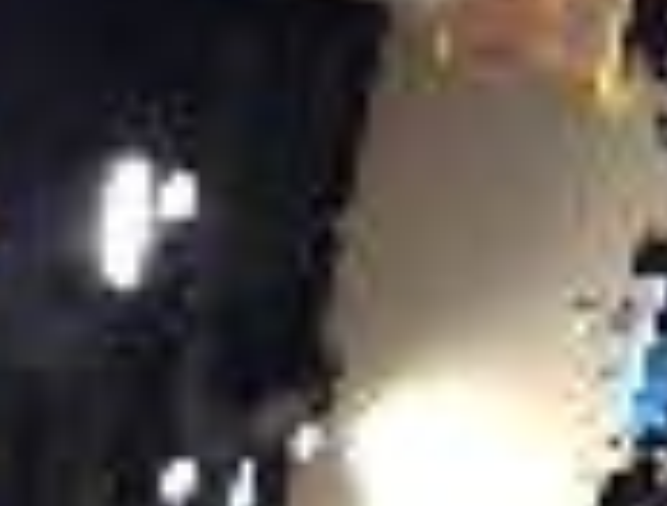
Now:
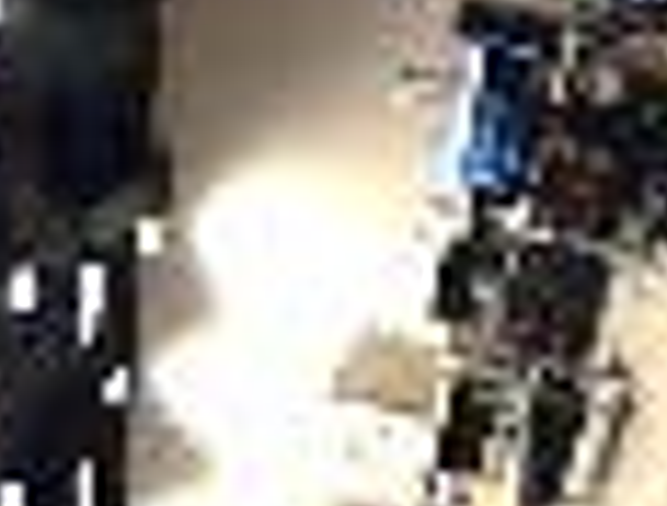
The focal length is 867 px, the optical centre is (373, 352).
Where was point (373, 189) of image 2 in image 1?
[540, 415]
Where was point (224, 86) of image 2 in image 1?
[399, 299]
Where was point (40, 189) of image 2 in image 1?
[208, 382]
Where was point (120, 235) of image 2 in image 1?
[277, 435]
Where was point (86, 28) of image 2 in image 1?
[268, 230]
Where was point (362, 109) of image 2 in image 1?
[536, 336]
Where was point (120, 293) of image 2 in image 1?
[269, 491]
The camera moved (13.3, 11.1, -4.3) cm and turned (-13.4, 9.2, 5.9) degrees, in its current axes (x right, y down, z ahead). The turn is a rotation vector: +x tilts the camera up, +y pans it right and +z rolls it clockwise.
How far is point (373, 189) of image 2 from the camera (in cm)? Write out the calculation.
Same point in image 1: (540, 415)
Lens distortion: small
With the camera's turn undone = (540, 415) rotated by (13.4, -9.2, -5.9) degrees = (395, 201)
Parallax in x = 395 - 373 = 22 px
Pixels from centre = 395 - 373 = 22 px
Depth = (focal length * move right - pixels from centre * move ahead) / parallax = (867 * 13.3 - 22 * (-4.3)) / 22 = (11531.1 - (-94.6)) / 22 = 11625.7 / 22 = 528.4 cm
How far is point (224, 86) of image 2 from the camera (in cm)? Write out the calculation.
Same point in image 1: (399, 299)
Lens distortion: too large to triangulate
Depth by eye: about 539.9 cm
